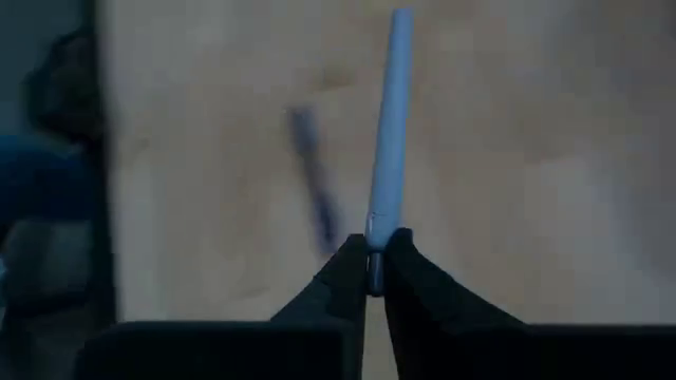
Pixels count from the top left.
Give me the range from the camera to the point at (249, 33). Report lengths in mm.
326 mm.
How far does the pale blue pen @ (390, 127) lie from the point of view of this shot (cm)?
12 cm from the camera.
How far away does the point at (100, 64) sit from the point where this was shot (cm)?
It's roughly 32 cm from the lens.
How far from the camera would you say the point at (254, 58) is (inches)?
Depth: 13 in.
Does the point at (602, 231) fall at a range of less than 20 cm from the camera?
No.
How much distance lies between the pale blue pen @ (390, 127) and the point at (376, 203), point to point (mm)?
Around 29 mm, point to point.
